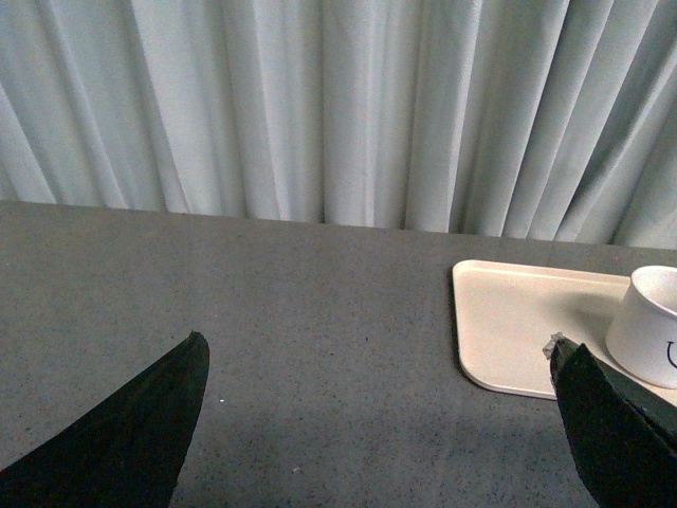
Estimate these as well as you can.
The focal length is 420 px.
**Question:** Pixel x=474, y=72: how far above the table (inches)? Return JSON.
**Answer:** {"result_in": 9.5}

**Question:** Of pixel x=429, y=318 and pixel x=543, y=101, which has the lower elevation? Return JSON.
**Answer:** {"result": "pixel x=429, y=318"}

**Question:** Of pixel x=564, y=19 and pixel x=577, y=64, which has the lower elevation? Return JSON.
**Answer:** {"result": "pixel x=577, y=64"}

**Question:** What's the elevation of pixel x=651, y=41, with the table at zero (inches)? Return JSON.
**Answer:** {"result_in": 11.2}

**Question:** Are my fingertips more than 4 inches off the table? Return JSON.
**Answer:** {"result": true}

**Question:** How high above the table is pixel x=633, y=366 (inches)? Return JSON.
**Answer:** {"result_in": 0.6}

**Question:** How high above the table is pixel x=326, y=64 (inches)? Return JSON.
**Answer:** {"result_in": 9.7}

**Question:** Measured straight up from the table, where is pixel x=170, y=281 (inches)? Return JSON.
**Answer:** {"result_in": 0.0}

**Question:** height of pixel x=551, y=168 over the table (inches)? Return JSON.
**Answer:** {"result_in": 5.0}

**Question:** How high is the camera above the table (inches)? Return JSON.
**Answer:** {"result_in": 11.8}

